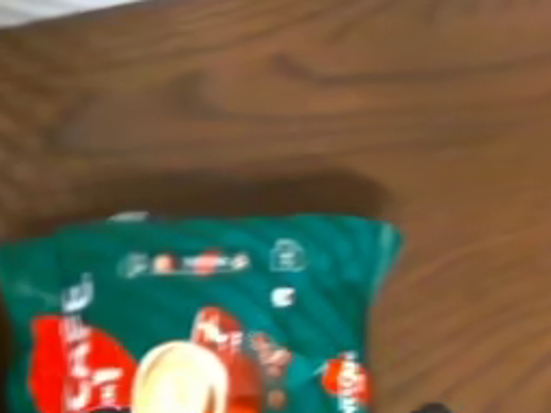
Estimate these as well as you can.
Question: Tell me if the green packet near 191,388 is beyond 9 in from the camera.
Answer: Yes

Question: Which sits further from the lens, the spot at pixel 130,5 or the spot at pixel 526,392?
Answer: The spot at pixel 130,5

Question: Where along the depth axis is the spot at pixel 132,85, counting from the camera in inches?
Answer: 19.4 in

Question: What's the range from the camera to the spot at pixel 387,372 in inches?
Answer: 17.4 in

